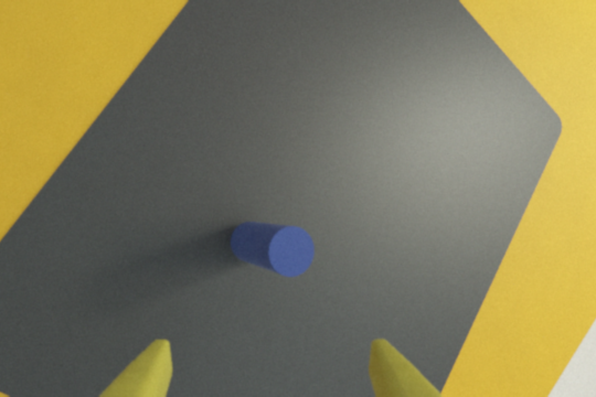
How far off is the cylinder from the hand's fingertips, in mm? Return JSON.
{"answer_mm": 110}
How far off is the point at column 507, row 75 from the hand's fingertips, in mm? Return JSON.
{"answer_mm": 396}
How far off is the point at column 562, row 183 from the hand's fingertips, in mm? Return JSON.
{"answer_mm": 438}
